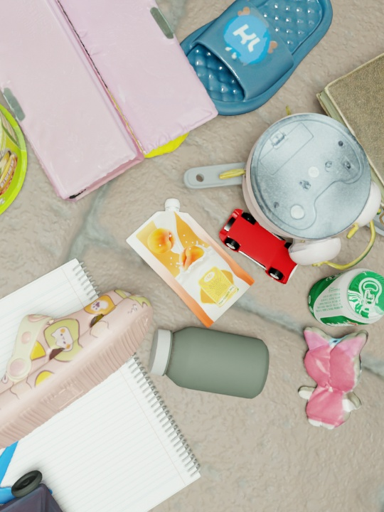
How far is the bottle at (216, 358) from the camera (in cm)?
62.9
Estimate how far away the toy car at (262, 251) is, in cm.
67.2
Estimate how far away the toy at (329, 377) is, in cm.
66.1
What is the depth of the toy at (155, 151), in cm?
66.1
